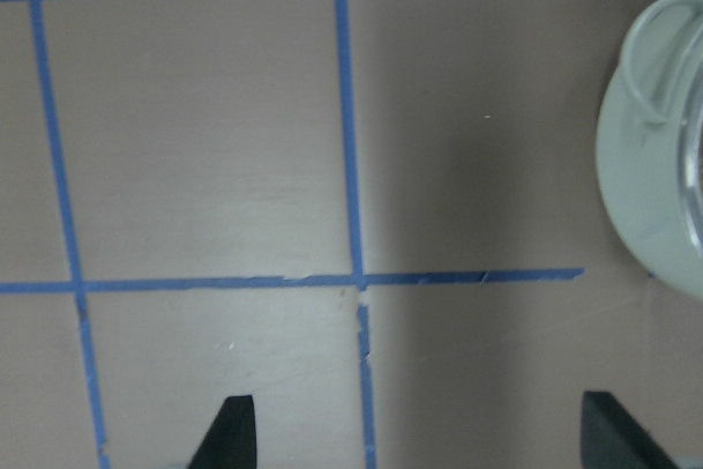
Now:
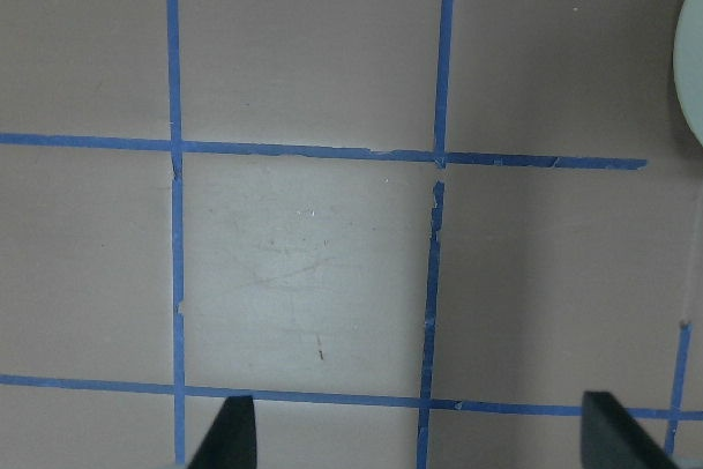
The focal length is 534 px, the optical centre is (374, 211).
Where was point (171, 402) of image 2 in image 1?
out of view
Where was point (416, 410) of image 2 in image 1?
out of view
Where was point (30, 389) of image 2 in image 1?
out of view
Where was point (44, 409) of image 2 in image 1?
out of view
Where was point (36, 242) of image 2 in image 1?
out of view
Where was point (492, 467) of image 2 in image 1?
out of view
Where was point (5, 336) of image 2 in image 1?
out of view
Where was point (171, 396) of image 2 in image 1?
out of view
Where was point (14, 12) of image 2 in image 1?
out of view
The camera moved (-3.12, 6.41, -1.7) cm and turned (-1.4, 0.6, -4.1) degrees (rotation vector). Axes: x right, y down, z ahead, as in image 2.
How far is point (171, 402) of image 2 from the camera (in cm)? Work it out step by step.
Same point in image 1: out of view, so can't triangulate
Depth: about 52.8 cm
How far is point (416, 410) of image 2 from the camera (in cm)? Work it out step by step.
Same point in image 1: out of view, so can't triangulate
Depth: about 52.1 cm
